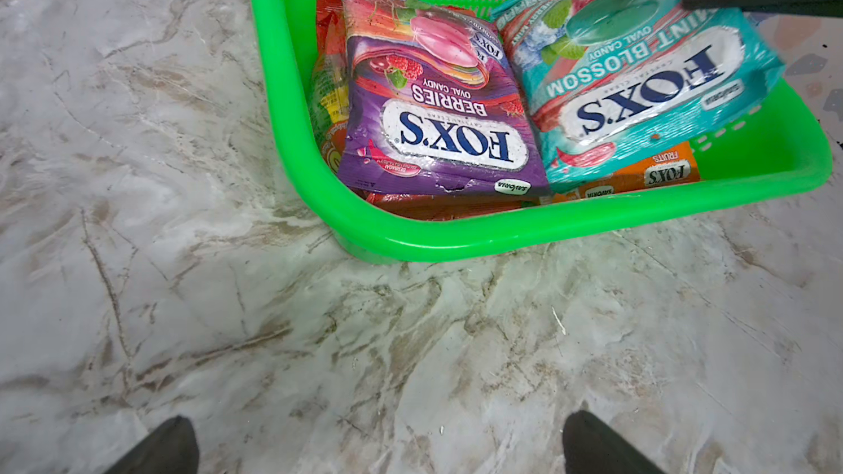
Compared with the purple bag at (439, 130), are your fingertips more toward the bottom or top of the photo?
bottom
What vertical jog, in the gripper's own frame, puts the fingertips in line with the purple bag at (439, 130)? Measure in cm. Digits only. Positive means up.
3.5
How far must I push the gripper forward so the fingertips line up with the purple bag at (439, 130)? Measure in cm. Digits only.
14.1
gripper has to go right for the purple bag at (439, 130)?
yes
